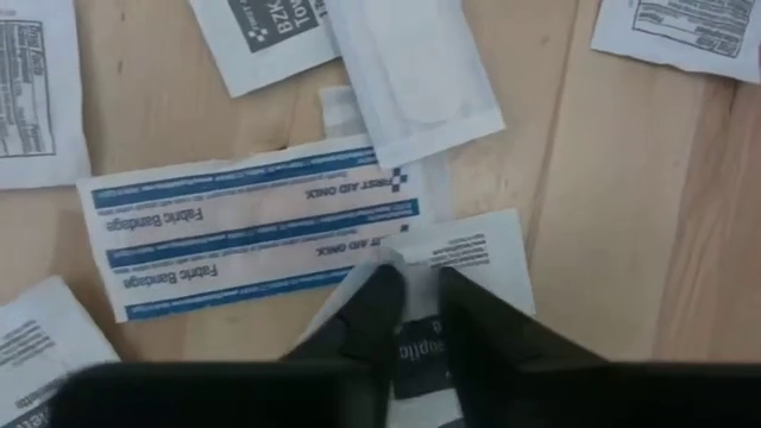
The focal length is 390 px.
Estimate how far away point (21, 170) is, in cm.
9.1
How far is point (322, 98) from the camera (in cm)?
9.7
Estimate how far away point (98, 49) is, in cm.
9.2
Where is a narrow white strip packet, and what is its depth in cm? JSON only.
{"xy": [429, 106], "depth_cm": 10.0}
